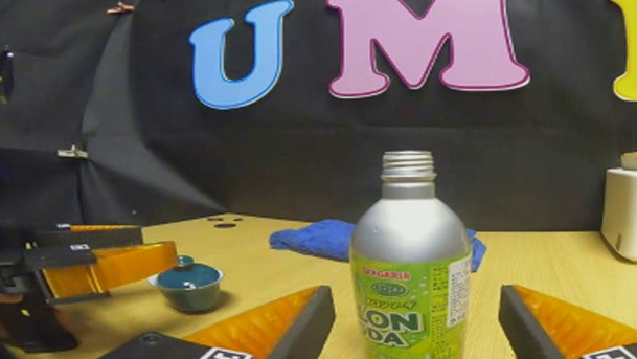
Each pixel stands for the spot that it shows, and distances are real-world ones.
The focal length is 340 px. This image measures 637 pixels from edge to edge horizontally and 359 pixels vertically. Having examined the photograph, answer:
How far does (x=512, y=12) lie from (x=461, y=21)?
0.288 ft

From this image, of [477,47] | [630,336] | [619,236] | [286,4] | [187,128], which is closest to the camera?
[630,336]

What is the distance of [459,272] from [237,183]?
2.209ft

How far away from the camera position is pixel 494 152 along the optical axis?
48.2 cm

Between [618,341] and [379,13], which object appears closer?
[618,341]

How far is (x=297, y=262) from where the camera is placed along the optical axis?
467mm

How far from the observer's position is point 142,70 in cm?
87.4

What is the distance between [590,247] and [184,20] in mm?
1054

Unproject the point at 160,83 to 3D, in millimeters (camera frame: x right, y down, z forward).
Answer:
(-468, -291, 835)

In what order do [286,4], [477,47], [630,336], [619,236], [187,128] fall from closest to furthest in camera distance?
[630,336] → [619,236] → [477,47] → [286,4] → [187,128]

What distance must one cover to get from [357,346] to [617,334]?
20.5cm

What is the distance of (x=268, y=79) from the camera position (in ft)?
2.135

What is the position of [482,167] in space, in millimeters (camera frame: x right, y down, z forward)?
(268, -21, 499)

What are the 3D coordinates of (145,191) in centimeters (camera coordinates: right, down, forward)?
(-51.1, 3.9, 87.7)

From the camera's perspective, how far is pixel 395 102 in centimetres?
54.6

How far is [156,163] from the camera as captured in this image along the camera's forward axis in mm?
886

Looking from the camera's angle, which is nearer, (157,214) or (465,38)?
(465,38)

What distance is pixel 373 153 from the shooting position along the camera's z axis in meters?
0.591

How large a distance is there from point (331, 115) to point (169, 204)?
0.580 m

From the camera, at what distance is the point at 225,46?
2.281ft

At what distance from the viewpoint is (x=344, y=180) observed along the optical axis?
634mm

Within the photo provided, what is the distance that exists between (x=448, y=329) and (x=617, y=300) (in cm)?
21.7

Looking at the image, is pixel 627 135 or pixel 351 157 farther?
pixel 351 157
